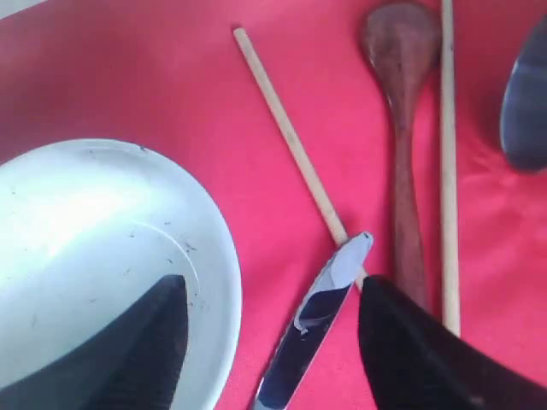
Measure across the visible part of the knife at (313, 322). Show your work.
True size ≈ 1.5 cm
Endpoints: (296, 313), (327, 330)
Apparent size = √((327 - 296)² + (330 - 313)²) = 35 px
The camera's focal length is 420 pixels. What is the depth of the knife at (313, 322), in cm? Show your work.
Depth = focal length × true size / apparent size = 420 × 1.5 / 35 = 18.0 cm
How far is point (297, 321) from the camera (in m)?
0.186
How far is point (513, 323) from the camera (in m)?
0.178
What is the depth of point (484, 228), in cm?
19.1
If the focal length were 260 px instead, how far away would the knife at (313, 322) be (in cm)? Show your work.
Depth = focal length × true size / apparent size = 260 × 1.5 / 35 = 11.1 cm
